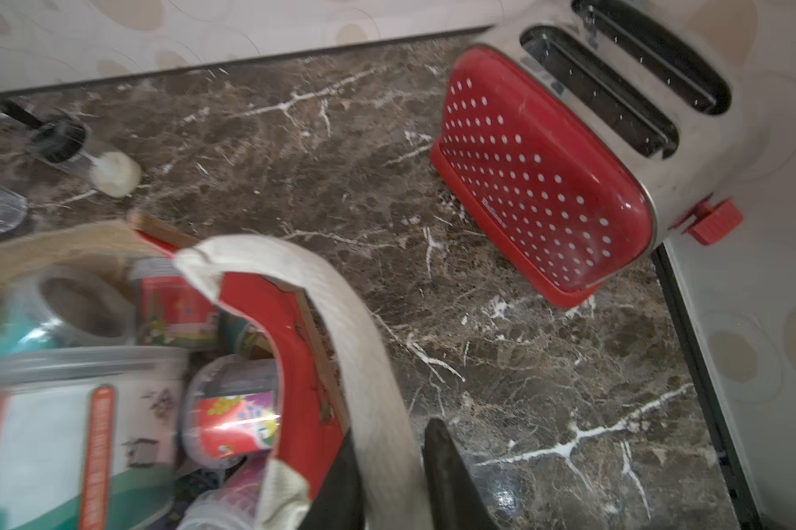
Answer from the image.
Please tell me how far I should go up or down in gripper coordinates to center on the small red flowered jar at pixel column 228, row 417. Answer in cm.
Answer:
8.0 centimeters down
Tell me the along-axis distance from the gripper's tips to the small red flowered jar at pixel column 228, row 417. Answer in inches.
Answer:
2.7 inches
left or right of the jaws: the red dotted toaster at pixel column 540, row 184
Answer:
Right
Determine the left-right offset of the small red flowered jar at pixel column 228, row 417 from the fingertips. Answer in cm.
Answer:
10.9 centimeters to the left
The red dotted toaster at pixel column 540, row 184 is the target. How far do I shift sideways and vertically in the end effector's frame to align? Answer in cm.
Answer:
12.9 centimeters to the right; 2.7 centimeters up
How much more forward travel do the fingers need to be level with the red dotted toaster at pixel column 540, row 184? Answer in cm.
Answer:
21.3 centimeters
